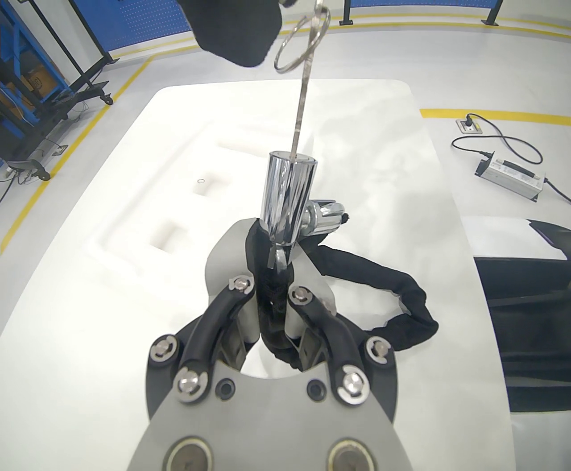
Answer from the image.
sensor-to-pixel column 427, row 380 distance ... 190 mm
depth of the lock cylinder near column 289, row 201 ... 97 mm
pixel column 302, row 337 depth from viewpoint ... 81 mm
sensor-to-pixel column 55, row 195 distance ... 1388 mm
